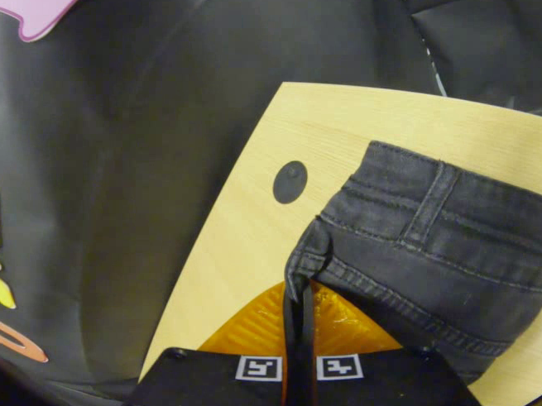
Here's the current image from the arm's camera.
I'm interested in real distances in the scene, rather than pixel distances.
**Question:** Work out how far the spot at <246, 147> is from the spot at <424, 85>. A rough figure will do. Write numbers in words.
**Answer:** fifty-seven centimetres

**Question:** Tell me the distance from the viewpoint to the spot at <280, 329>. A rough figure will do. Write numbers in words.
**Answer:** ten centimetres

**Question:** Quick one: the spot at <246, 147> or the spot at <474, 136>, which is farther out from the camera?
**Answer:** the spot at <246, 147>

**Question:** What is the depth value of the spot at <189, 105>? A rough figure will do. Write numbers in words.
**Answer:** thirty-seven centimetres

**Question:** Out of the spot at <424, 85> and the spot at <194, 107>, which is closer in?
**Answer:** the spot at <194, 107>

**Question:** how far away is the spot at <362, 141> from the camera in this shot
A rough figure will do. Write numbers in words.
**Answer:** twenty-four centimetres

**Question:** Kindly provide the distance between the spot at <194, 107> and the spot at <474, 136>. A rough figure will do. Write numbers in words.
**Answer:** thirty-seven centimetres

